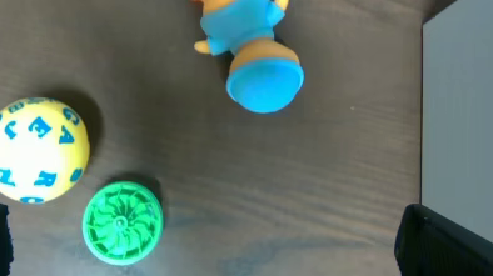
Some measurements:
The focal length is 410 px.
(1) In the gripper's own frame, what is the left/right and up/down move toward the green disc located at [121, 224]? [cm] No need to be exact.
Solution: left: 5 cm, down: 12 cm
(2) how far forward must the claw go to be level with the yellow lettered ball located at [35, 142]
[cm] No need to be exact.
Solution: approximately 12 cm
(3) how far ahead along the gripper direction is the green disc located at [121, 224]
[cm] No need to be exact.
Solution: approximately 12 cm
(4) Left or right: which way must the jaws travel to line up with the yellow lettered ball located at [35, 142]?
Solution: left
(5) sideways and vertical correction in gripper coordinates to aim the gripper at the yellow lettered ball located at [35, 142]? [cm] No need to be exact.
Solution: left: 9 cm, down: 6 cm
